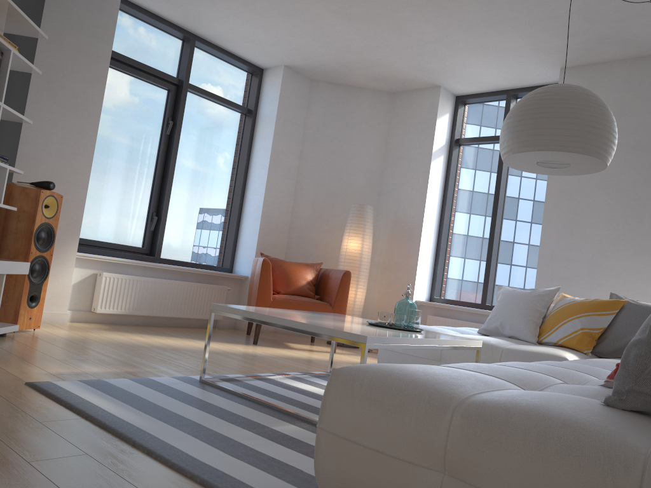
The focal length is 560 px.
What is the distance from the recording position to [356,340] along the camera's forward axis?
242 cm

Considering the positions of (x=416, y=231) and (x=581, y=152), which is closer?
(x=581, y=152)

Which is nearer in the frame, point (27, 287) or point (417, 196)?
point (27, 287)

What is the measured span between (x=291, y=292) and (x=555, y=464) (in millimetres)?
4348

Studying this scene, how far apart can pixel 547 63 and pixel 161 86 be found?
3.79 meters

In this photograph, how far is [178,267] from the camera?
5541 mm

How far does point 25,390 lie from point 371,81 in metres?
5.06

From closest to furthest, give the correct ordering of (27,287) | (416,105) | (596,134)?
(596,134), (27,287), (416,105)

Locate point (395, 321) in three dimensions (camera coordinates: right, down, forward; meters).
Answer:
(0.39, 0.43, 3.11)

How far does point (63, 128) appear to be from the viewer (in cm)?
458

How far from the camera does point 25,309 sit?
391 centimetres

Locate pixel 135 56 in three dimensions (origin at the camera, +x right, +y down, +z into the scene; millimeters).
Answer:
(-1858, -1827, 5500)

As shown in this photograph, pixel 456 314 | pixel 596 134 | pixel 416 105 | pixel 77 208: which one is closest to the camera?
pixel 596 134

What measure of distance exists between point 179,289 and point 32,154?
1.82 m

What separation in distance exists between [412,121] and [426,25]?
64.0 inches

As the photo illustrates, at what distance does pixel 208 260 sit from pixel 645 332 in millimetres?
5293

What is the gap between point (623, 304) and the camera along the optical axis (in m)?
3.79

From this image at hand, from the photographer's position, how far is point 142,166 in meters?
5.63

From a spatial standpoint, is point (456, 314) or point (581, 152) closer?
point (581, 152)

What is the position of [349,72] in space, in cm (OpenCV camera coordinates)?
(27, -191, 626)

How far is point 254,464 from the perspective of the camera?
74.0 inches

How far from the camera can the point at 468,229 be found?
6325 mm

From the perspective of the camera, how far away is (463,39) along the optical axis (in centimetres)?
511
